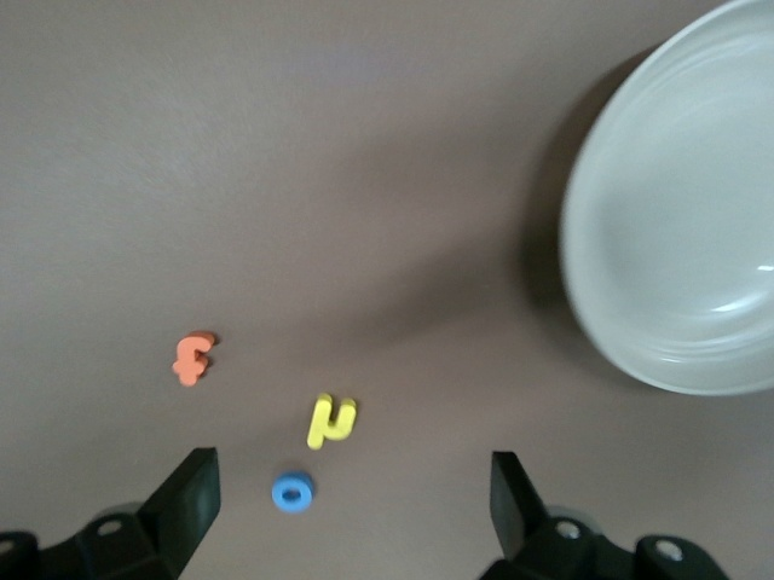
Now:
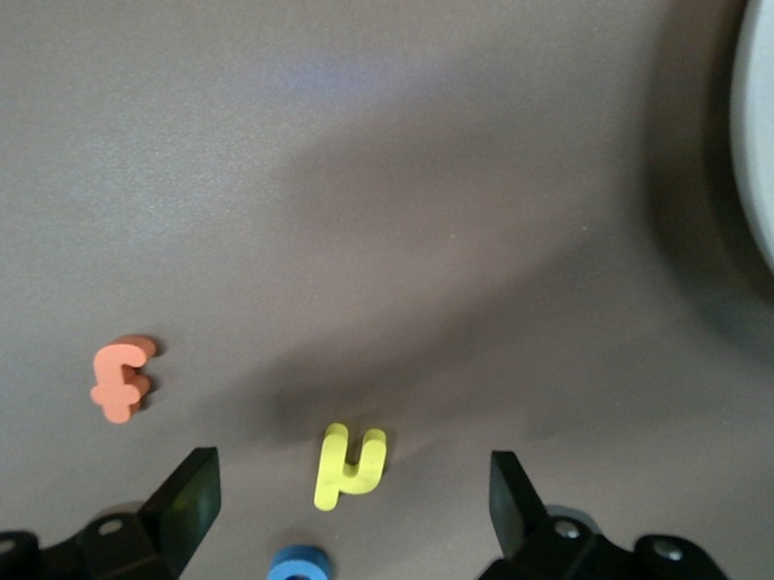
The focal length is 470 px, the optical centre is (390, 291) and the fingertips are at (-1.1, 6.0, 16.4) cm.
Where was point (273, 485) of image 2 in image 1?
[281, 430]
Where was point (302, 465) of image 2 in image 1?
[301, 418]
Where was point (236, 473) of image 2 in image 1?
[257, 421]
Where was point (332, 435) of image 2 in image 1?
[322, 401]
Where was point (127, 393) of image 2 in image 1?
[196, 367]
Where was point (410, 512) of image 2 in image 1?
[368, 453]
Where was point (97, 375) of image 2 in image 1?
[178, 354]
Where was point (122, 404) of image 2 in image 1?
[192, 374]
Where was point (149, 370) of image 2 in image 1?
[211, 353]
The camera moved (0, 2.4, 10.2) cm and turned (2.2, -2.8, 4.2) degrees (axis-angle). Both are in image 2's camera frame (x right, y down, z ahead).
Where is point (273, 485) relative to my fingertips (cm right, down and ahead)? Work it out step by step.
Match in image 1: (281, 430)
Lens distortion: small
Without the rotation = (281, 430) rotated by (-2.2, 2.8, -4.2) degrees = (315, 455)
Disparity in x = 315 - 273 = 42 px
Pixels from centre = 315 - 390 = -75 px
Depth = (focal length × move right - pixels from centre × move ahead) / disparity = (470 × 0 - (-75) × 10.2) / 42 = (0 - (-765)) / 42 = 765 / 42 = 18.2 cm
Right of the camera = (x - centre x) × depth / focal length = (273 - 390) × 18.2 / 470 = -4.5 cm
Down from the camera = (y - centre y) × depth / focal length = (485 - 291) × 18.2 / 470 = 7.5 cm
Offset = (right, down, depth) - fingertips = (-4.5, 7.5, 18.2) - (-1.1, 6.0, 16.4) = (-3.4, 1.5, 1.8) cm
Between the fingers? no
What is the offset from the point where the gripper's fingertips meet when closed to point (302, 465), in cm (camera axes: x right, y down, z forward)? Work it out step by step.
Match in image 1: (301, 418)
Lens distortion: small
Without the rotation = (301, 418) rotated by (-2.2, 2.8, -4.2) degrees = (334, 442)
Disparity in x = 334 - 302 = 32 px
Pixels from centre = 334 - 390 = -56 px
Depth = (focal length × move right - pixels from centre × move ahead) / disparity = (470 × 0 - (-56) × 10.2) / 32 = (0 - (-571.2)) / 32 = 571.2 / 32 = 17.9 cm
Right of the camera = (x - centre x) × depth / focal length = (302 - 390) × 17.9 / 470 = -3.4 cm
Down from the camera = (y - centre y) × depth / focal length = (465 - 291) × 17.9 / 470 = 6.6 cm
Offset = (right, down, depth) - fingertips = (-3.4, 6.6, 17.9) - (-1.1, 6.0, 16.4) = (-2.3, 0.6, 1.5) cm
Between the fingers? maybe
